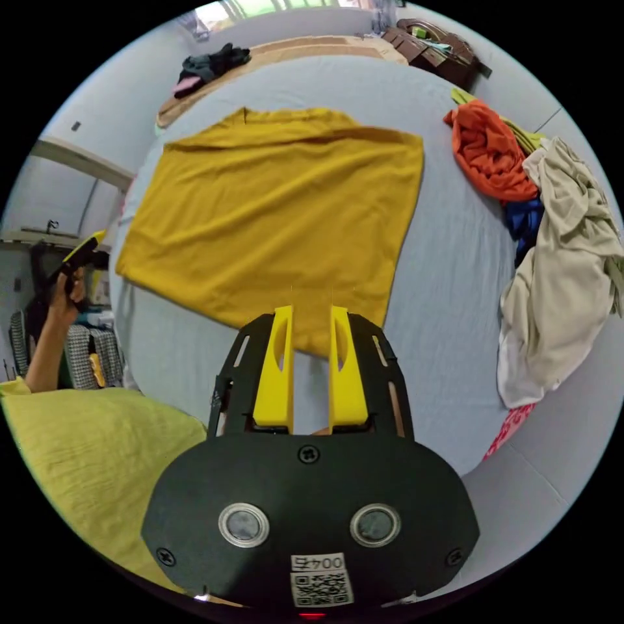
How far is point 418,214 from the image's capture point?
0.285 m

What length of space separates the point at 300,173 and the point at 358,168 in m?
0.114

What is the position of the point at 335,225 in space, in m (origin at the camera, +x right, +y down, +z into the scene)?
(0.037, -0.161, 0.296)

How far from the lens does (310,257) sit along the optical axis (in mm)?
301

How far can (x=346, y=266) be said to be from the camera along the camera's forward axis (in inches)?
11.80

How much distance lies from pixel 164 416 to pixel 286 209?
51.5 centimetres

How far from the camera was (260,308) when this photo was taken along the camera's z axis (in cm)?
30.5

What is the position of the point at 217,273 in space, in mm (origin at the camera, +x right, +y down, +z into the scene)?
(-172, -78, 292)

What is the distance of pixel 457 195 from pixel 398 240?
223mm

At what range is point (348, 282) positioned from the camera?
302 millimetres

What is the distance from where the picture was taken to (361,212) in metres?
0.290

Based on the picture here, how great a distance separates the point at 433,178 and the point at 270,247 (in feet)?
1.280

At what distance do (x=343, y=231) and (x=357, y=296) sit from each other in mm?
117

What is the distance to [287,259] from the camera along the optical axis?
0.994 feet

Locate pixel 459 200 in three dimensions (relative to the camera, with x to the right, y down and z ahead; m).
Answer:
(0.332, -0.265, 0.279)

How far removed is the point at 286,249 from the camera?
302mm

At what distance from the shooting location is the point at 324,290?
0.999 feet

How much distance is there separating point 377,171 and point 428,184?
11.8 cm
